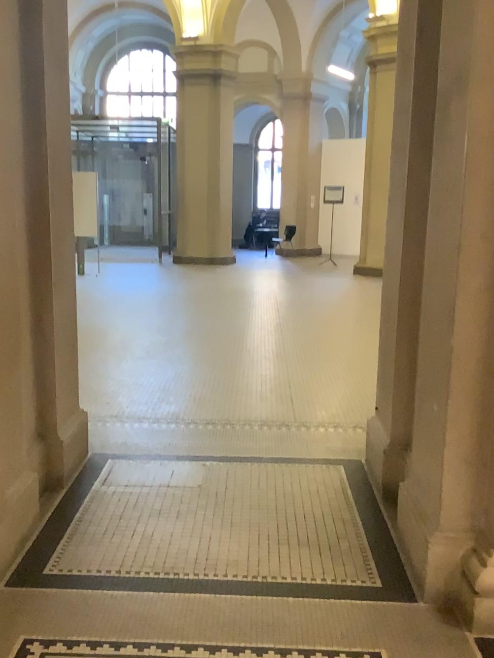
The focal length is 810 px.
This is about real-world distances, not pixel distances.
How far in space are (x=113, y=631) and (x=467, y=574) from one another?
1.28 m

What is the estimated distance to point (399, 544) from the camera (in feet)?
11.6

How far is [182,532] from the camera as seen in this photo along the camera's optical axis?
363 centimetres

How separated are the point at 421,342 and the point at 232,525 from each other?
125 centimetres

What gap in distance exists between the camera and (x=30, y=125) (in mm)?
3490

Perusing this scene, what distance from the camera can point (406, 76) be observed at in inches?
154

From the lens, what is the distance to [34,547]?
3.42m

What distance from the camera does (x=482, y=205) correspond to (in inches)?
112

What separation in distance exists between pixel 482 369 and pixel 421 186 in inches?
48.1

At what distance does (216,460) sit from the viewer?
15.0 feet

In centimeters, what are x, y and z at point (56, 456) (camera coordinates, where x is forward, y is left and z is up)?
(404, 96, -65)

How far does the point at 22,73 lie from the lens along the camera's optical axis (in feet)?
11.0

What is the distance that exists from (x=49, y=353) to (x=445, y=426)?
193 centimetres

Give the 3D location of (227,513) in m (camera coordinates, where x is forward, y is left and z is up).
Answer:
(3.86, 0.09, -0.89)

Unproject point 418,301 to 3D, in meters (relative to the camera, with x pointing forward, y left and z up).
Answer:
(3.99, -0.84, 0.14)

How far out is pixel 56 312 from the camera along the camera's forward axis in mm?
4136
